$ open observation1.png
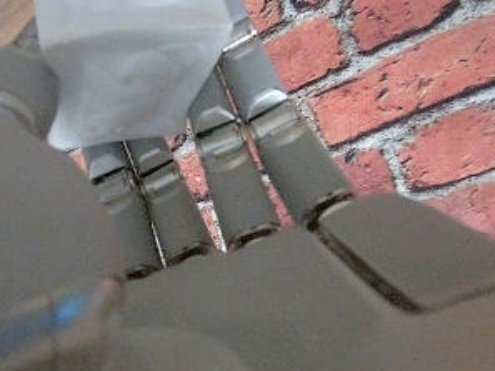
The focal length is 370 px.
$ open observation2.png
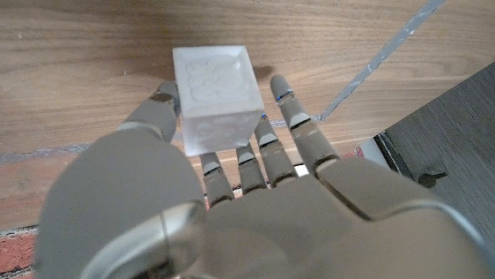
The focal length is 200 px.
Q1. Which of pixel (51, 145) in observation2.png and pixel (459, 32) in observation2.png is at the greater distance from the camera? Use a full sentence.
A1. Of the pair pixel (51, 145) in observation2.png and pixel (459, 32) in observation2.png, the one farther out is pixel (459, 32) in observation2.png.

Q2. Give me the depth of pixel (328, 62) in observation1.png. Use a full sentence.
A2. From the lens, pixel (328, 62) in observation1.png is about 42.1 cm away.

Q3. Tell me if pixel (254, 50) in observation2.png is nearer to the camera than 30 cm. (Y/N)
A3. Y

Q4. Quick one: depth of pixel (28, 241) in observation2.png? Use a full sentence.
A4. Pixel (28, 241) in observation2.png is at a depth of 33.6 cm.

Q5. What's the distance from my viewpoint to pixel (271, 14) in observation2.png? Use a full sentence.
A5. Pixel (271, 14) in observation2.png is at a depth of 13.4 cm.

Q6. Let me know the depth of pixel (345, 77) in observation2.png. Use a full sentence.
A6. From the lens, pixel (345, 77) in observation2.png is about 22.6 cm away.

